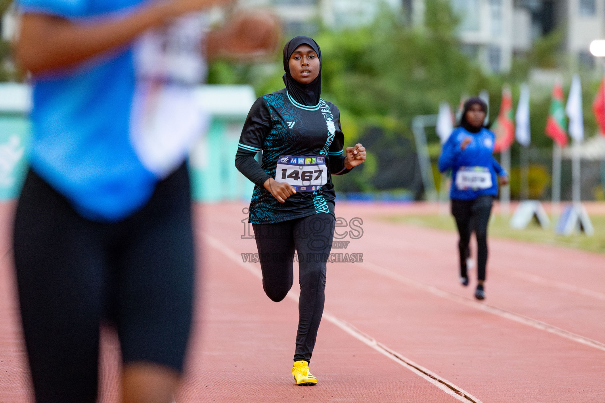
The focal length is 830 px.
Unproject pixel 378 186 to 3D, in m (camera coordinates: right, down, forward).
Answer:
(3.42, -0.70, 37.69)

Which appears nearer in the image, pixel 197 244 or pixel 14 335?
pixel 197 244

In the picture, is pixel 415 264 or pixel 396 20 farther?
pixel 396 20

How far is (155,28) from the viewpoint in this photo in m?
2.02

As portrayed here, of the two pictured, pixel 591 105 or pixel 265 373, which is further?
pixel 591 105

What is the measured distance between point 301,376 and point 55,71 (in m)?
3.39

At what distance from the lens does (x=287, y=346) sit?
21.3 feet

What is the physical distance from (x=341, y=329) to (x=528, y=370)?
200 cm

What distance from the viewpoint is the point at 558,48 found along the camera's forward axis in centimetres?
5782

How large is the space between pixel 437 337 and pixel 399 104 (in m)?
39.9

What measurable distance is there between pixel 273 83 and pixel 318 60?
139 feet

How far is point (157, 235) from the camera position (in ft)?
6.84

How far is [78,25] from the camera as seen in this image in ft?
6.51

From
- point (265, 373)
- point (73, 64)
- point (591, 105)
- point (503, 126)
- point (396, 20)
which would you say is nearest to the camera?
point (73, 64)

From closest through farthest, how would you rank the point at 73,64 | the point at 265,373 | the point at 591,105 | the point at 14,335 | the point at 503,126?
the point at 73,64 → the point at 265,373 → the point at 14,335 → the point at 503,126 → the point at 591,105

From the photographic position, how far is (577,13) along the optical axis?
58.7 metres

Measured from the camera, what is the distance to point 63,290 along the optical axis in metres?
2.04

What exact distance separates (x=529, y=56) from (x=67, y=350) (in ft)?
170

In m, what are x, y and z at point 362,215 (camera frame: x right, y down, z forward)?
(1.97, 0.47, 27.19)

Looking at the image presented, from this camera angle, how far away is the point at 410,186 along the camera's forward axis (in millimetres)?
38284

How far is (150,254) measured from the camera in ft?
6.81

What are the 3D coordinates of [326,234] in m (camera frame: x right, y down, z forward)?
(0.14, 0.20, 4.97)

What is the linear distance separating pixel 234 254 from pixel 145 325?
11934 millimetres
